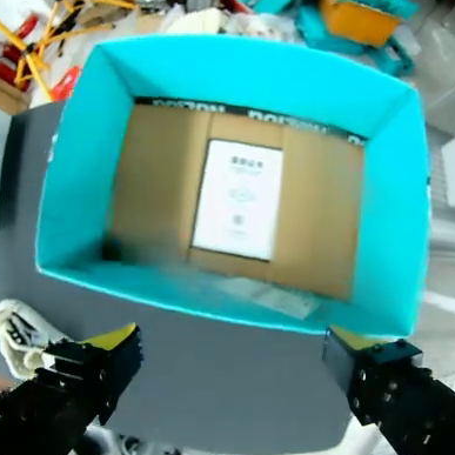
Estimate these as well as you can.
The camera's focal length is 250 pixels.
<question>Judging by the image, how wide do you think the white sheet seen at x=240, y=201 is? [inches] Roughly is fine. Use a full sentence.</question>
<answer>In reality, the white sheet seen at x=240, y=201 is 4 in wide.</answer>
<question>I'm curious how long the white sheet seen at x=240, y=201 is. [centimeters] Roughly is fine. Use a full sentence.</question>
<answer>The maximum extent of the white sheet seen at x=240, y=201 is roughly 16 cm.</answer>
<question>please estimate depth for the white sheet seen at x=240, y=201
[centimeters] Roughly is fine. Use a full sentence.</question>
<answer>The range from the camera to the white sheet seen at x=240, y=201 is 35 cm.</answer>
